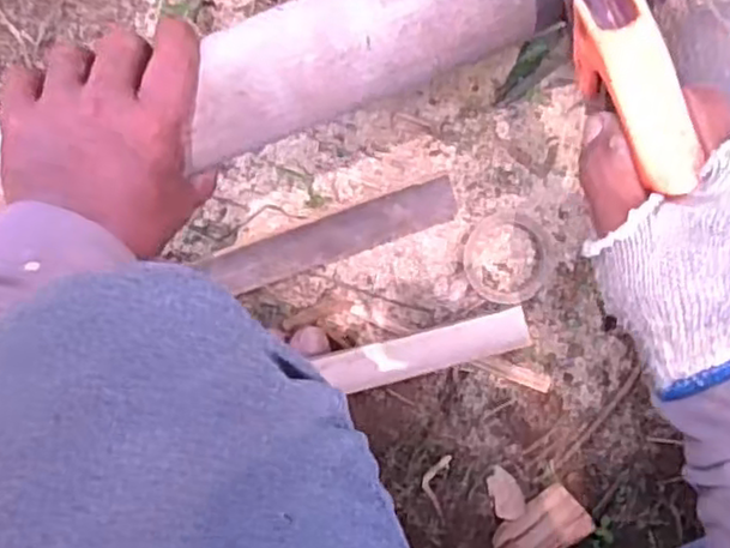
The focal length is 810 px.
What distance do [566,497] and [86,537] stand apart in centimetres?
46.9

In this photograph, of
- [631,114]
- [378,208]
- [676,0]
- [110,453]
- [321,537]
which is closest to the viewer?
[110,453]

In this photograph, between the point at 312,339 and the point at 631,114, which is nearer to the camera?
the point at 631,114

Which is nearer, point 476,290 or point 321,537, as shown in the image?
point 321,537

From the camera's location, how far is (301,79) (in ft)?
1.500

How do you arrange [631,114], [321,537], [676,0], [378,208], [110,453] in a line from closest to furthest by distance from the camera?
[110,453] → [321,537] → [631,114] → [676,0] → [378,208]

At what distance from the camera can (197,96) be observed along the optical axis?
46.2cm

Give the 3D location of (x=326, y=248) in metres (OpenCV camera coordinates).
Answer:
(-0.025, -0.016, 0.595)

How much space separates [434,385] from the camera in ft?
2.018

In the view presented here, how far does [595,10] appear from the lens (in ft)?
1.180

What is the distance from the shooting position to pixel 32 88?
0.456 metres

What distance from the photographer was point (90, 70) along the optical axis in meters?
0.456

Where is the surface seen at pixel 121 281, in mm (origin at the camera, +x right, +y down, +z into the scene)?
(-72, 3, 256)

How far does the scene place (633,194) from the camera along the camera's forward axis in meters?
0.336

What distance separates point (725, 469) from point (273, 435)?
0.199 meters

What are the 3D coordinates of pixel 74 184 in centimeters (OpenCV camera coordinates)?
(-14.5, -4.3, 44.1)

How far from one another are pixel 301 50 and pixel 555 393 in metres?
0.320

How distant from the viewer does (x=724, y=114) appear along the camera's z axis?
332mm

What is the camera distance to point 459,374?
0.617 m

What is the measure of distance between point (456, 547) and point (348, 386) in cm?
15.4

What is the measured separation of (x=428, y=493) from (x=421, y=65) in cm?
31.8

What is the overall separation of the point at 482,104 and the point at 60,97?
304 millimetres

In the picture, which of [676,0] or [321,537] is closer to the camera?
[321,537]
